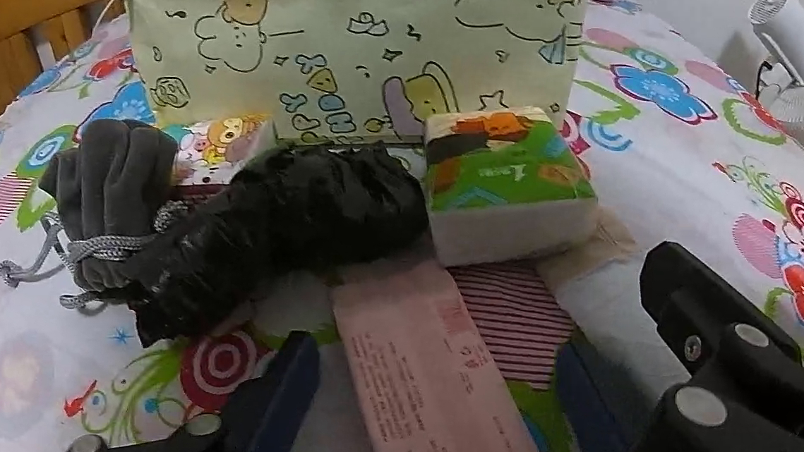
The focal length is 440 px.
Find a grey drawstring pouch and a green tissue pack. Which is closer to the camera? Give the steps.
Grey drawstring pouch: at (106, 192), depth ≈ 10.9 cm
Green tissue pack: at (499, 178), depth ≈ 13.6 cm
Depths: 10.9 < 13.6
Closer: grey drawstring pouch
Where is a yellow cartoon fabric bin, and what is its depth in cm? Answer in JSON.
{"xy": [360, 32], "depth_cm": 15.2}
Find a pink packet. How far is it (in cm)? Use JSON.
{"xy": [442, 413], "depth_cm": 10.3}
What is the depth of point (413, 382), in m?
0.109
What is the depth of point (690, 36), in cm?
62.3
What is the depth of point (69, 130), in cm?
21.4
